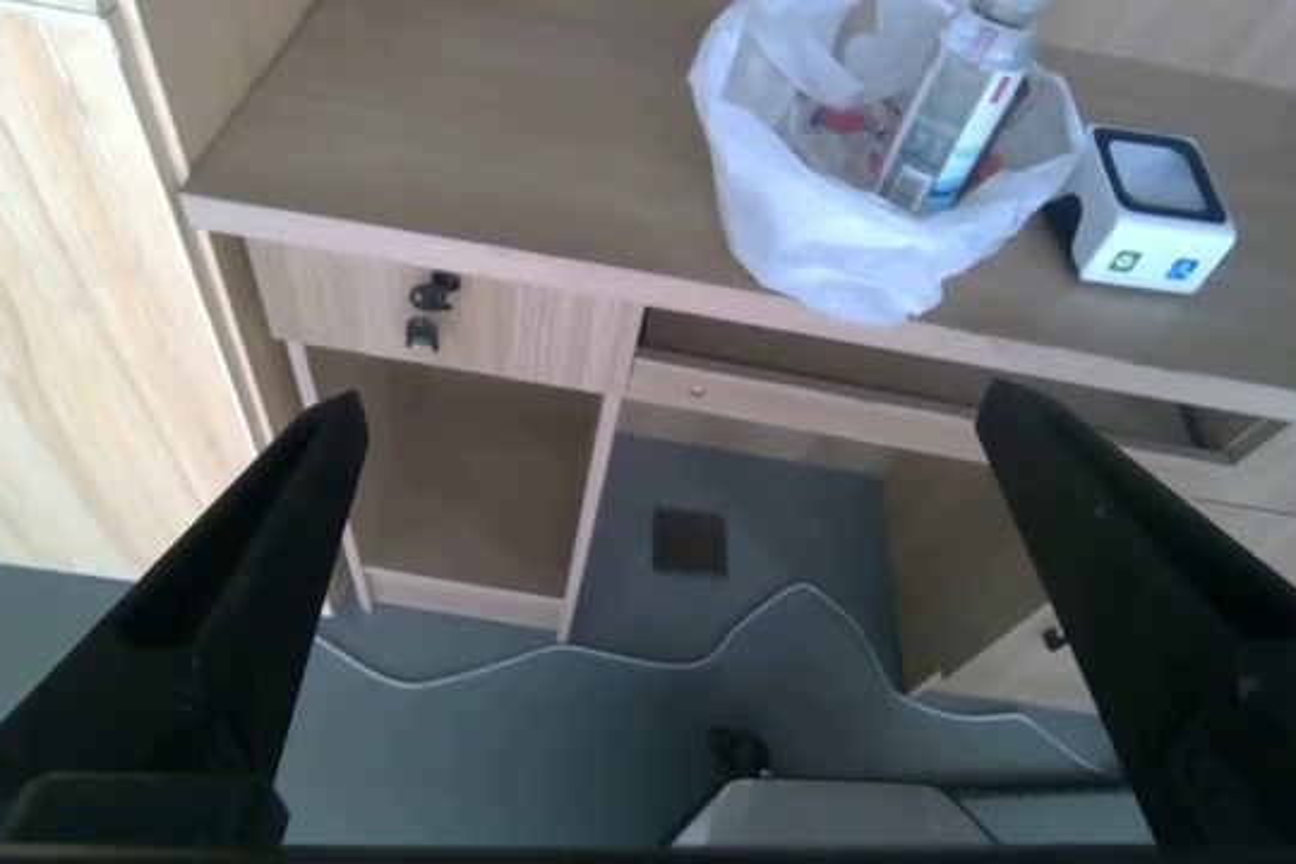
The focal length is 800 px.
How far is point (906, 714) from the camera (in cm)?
111.4
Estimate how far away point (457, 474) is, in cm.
109.2
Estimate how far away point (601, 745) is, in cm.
103.4
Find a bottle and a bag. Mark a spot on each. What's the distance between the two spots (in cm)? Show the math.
Bottle: pixel (970, 85), depth ≈ 48.6 cm
Bag: pixel (831, 248), depth ≈ 52.1 cm
Offset in the image plane ≈ 11.8 cm
Depth offset = 52.1 - 48.6 = 3.5 cm
Straight-line distance = √(offset in the image plane² + depth offset²) = √(11.8² + 3.5²) = 12.3 cm
